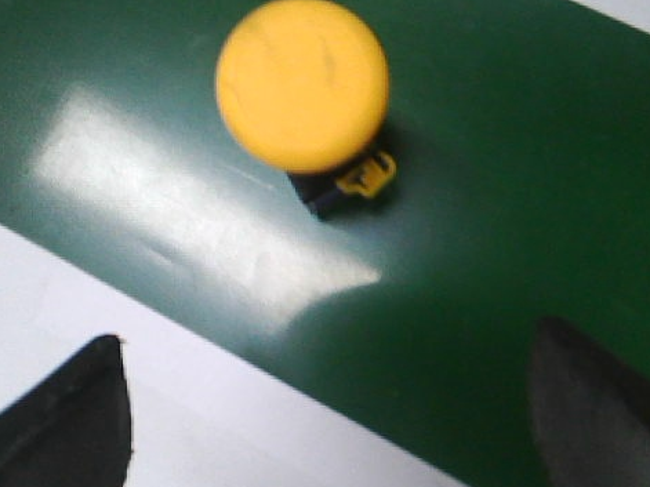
Query: If I'm looking through this camera, how far away is the surface at (109,304)?
Result: approx. 0.292 m
Query: Estimate the camera's range to the surface at (177,262).
Result: approx. 0.218 m
Query: Figure out whether the surface at (6,457) or the surface at (560,21) is nearer the camera.
Result: the surface at (6,457)
Query: The surface at (284,119) is how far from the camera?
Result: approx. 0.134 m
Query: What's the range from the camera to the surface at (646,211)?
Result: approx. 0.206 m
Query: What's the camera depth reading for the surface at (566,145)?
Result: approx. 0.209 m
Query: Estimate how far the surface at (646,211) lies from the surface at (177,262) in the physical scene.
Result: approx. 0.146 m
